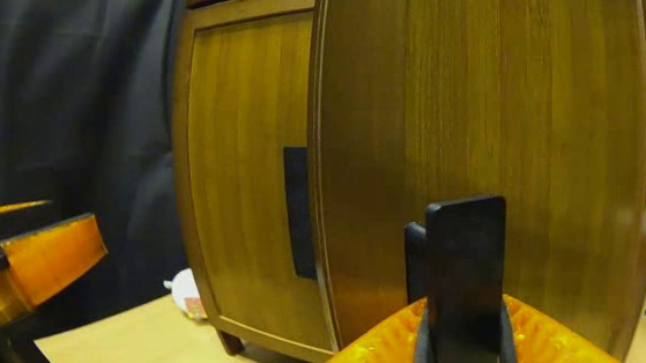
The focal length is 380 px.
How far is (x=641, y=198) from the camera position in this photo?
22.7 cm

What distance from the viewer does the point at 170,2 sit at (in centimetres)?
110.1

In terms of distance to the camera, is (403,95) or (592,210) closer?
(403,95)

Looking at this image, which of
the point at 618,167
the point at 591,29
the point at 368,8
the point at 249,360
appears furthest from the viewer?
the point at 249,360

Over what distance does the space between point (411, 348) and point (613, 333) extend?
0.311m

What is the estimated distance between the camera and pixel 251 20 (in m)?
0.403

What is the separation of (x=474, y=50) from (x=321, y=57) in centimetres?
8.2

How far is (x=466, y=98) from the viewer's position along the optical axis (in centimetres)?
16.8

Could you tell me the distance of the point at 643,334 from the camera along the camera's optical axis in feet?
1.466

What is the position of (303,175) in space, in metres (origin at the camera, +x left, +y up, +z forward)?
(0.019, 0.006, 0.349)

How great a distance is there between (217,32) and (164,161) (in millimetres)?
823

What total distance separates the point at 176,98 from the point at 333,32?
1.331 feet

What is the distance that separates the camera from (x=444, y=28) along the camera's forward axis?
6.22 inches

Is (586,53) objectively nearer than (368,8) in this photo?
No

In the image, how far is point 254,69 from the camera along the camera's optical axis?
0.410m

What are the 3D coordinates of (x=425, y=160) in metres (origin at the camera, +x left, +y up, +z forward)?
(-0.047, 0.011, 0.165)

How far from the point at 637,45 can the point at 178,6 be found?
132.6 centimetres

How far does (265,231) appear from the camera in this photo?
1.449ft

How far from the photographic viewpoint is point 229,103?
43.7 centimetres

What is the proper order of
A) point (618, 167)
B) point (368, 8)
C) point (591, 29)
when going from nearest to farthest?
point (368, 8)
point (591, 29)
point (618, 167)

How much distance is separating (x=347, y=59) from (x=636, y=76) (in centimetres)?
25.0

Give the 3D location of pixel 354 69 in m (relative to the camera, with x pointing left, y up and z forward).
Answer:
(-0.012, 0.053, 0.150)
